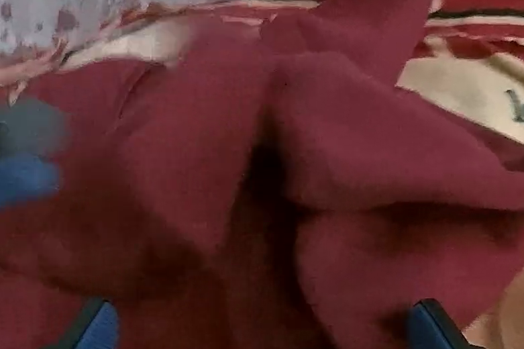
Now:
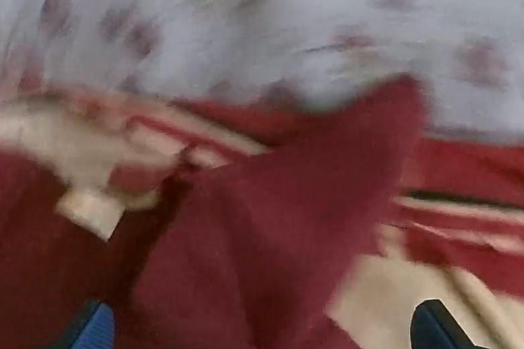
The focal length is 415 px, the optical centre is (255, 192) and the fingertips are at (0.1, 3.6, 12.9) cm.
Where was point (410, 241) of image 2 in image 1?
[452, 44]
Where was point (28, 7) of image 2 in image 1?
out of view
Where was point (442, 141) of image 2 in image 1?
out of view
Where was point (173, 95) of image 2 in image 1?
out of view
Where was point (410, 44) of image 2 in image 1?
out of view
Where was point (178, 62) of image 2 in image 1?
out of view
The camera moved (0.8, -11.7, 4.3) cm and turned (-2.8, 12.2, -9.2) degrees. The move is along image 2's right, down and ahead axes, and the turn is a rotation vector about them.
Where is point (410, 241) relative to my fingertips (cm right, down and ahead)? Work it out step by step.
Match in image 1: (452, 44)
Lens distortion: too large to triangulate
Estimated depth: about 21.6 cm
Right of the camera: about 8.6 cm
Down from the camera: about 2.7 cm
Offset = (right, down, depth) - fingertips = (8.6, 2.7, 21.6) - (0.1, 3.6, 12.9) = (8.5, -0.9, 8.7) cm
Between the fingers? no
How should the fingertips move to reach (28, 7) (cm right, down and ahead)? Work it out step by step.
Match in image 1: out of view, so can't triangulate
Estimated depth: about 22.6 cm
Right of the camera: about -15.1 cm
Down from the camera: about -12.3 cm
Offset = (right, down, depth) - fingertips = (-15.1, -12.3, 22.6) - (0.1, 3.6, 12.9) = (-15.2, -15.9, 9.7) cm
Between the fingers? no
